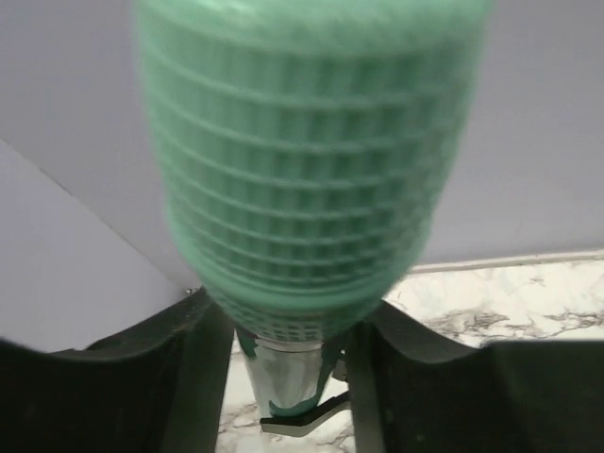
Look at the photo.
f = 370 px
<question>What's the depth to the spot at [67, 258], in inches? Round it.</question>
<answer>17in</answer>
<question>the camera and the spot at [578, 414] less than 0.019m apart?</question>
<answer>nope</answer>
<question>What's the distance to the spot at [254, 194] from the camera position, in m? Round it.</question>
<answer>0.06m</answer>
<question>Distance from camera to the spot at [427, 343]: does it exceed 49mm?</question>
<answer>yep</answer>
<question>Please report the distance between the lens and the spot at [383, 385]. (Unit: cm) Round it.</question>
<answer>7cm</answer>
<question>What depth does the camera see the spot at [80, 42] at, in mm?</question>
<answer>291mm</answer>
